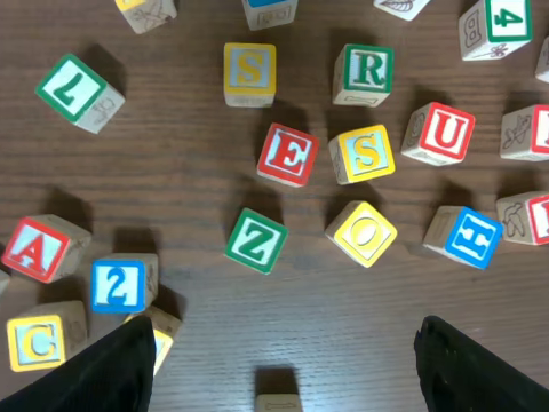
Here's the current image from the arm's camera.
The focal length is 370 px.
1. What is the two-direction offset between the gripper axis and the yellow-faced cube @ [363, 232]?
Aligning the claw with the yellow-faced cube @ [363, 232] in the tool frame takes 4.8 centimetres right and 4.0 centimetres down.
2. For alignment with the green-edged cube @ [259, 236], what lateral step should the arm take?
About 1.3 centimetres left.
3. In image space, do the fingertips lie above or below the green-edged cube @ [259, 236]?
The fingertips appear below the green-edged cube @ [259, 236] in the frame.
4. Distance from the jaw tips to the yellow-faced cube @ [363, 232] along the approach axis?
I'd say 12.3 centimetres.
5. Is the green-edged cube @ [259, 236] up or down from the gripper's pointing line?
In the gripper frame, pointing straight at the green-edged cube @ [259, 236] requires the gripper to move down.
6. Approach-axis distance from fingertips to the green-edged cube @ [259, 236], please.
Around 11.7 centimetres to go.
